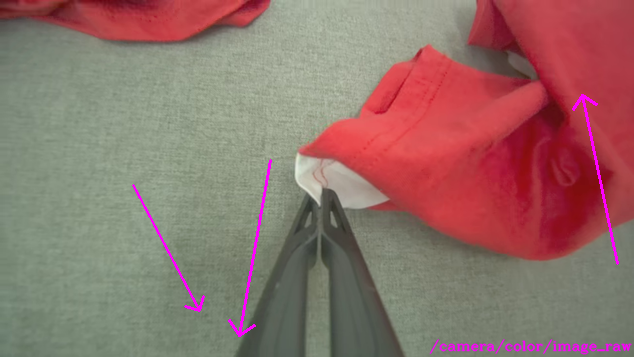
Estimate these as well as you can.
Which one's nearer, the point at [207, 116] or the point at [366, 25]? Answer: point at [207, 116]
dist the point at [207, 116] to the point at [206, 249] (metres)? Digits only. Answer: 0.06
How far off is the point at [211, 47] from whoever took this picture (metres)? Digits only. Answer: 0.13
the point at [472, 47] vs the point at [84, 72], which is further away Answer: point at [472, 47]
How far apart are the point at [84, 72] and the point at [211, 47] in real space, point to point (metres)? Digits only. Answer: 0.06
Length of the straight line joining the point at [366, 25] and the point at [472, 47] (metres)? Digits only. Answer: 0.08
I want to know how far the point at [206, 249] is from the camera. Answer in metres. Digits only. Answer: 0.10
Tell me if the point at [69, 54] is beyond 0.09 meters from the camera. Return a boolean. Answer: true
